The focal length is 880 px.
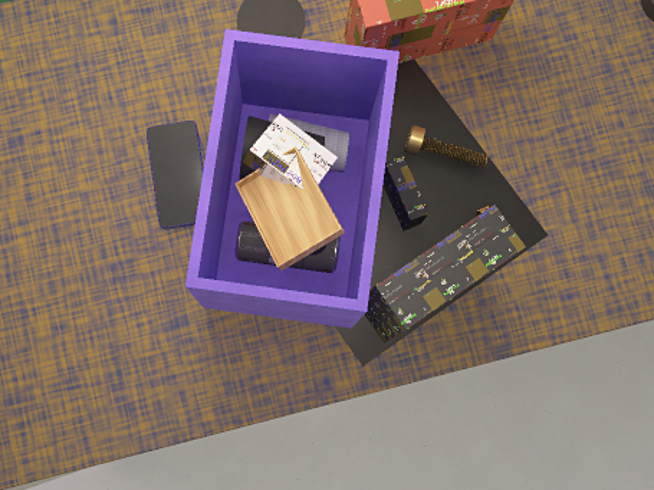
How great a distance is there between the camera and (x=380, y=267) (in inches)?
46.90

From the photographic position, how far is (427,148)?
1200mm

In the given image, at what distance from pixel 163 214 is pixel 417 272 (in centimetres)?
38.6

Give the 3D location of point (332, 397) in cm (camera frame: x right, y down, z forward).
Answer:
(0.7, 20.1, 115.9)

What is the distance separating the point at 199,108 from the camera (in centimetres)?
121.9

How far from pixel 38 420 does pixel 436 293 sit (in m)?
0.554

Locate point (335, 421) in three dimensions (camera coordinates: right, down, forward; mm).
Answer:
(18, 379, 1881)

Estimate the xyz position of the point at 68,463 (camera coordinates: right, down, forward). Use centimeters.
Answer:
(-33.9, 28.6, 112.5)

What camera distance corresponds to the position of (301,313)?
107.6cm

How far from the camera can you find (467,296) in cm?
119.1

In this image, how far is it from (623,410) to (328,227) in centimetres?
118.0

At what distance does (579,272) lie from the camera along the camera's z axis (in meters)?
1.205

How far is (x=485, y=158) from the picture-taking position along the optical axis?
1.198 meters

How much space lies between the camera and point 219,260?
117.9 centimetres

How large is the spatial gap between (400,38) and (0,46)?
0.558m

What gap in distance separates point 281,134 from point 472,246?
0.258 meters

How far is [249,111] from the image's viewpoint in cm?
121.8
